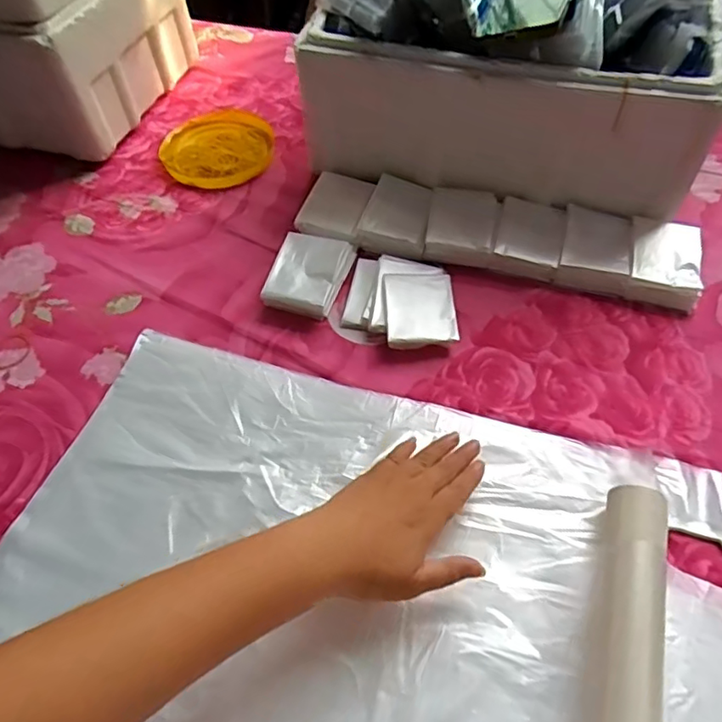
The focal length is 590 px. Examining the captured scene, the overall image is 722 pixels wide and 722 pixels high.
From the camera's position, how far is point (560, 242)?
56.6 centimetres

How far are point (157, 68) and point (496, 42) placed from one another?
444 millimetres

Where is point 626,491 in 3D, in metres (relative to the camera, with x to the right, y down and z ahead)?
(0.188, 0.092, 0.414)

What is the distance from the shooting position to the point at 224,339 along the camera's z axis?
1.804 feet

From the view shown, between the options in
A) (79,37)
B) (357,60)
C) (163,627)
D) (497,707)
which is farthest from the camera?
(79,37)

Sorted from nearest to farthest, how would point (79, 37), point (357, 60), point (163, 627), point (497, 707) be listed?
point (163, 627) < point (497, 707) < point (357, 60) < point (79, 37)

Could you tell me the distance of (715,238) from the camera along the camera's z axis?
592 millimetres

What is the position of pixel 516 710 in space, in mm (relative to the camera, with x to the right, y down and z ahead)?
(96, 216, 362)

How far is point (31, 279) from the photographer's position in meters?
0.611

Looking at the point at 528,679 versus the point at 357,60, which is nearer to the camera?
the point at 528,679

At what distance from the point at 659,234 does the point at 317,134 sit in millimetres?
366

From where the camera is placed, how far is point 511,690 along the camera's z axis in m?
0.368

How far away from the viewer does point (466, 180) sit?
61.1 cm

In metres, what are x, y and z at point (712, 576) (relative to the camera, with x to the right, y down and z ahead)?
(0.242, 0.149, 0.404)

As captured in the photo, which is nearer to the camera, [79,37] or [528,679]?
[528,679]

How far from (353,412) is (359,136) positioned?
31.3cm

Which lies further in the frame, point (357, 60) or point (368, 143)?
point (368, 143)

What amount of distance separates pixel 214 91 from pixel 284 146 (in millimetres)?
156

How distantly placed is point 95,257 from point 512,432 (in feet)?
1.519

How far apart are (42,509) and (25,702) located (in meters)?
0.238

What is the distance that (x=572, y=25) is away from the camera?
0.491 meters

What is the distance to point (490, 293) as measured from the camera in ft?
1.828

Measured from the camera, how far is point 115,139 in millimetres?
702
